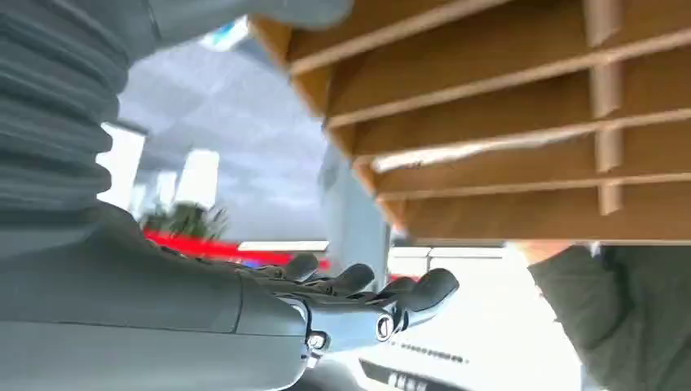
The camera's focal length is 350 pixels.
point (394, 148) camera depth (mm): 162
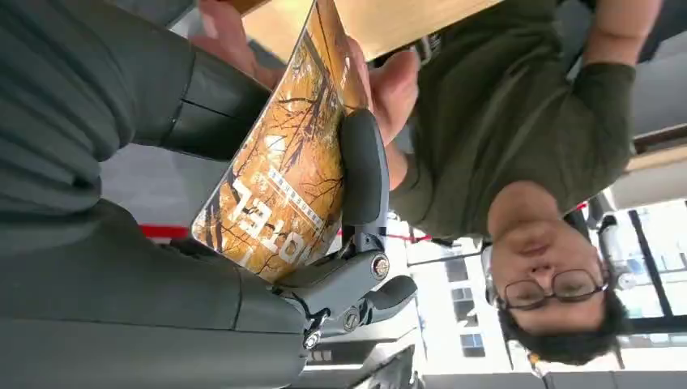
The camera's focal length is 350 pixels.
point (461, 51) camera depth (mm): 788
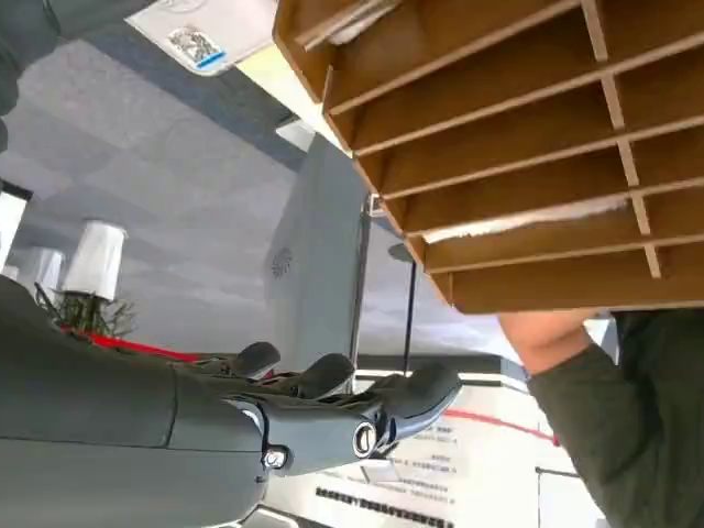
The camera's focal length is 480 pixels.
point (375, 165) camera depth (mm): 227
